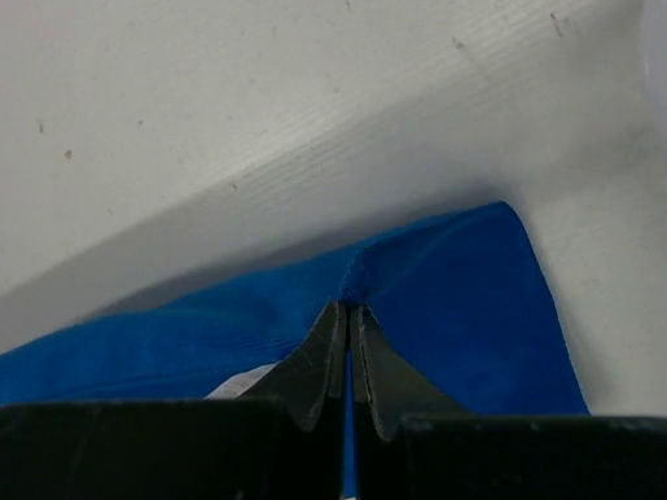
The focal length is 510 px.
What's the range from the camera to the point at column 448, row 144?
It's about 25.5cm away.

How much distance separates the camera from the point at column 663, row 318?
24.3cm, roughly.

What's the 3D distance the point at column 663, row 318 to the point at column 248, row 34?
~25.9cm

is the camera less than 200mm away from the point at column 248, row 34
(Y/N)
N.

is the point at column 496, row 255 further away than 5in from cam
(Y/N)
Y.

